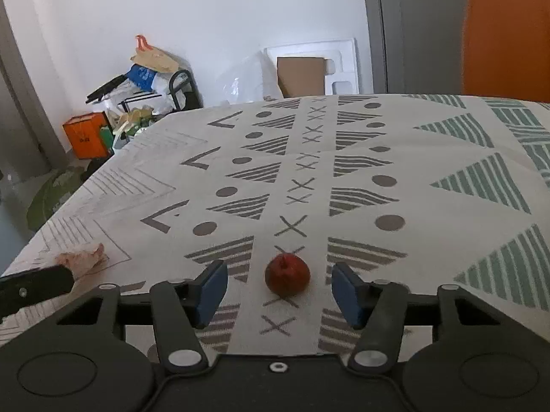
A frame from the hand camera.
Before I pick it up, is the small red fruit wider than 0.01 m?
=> Yes
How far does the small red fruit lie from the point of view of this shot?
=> Roughly 0.168 m
